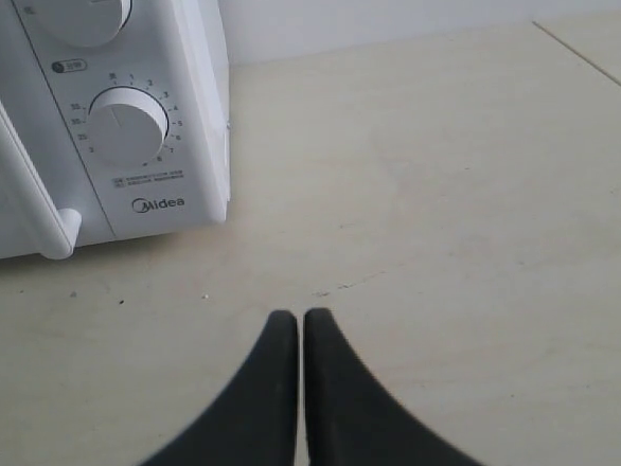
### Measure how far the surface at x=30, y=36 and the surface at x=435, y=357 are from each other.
About 28.6 centimeters.

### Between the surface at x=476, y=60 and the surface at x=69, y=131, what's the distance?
About 45.4 centimeters.

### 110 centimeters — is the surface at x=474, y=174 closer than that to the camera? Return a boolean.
True

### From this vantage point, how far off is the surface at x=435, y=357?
About 30.8 centimeters.

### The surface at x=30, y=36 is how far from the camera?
About 27.6 centimeters.

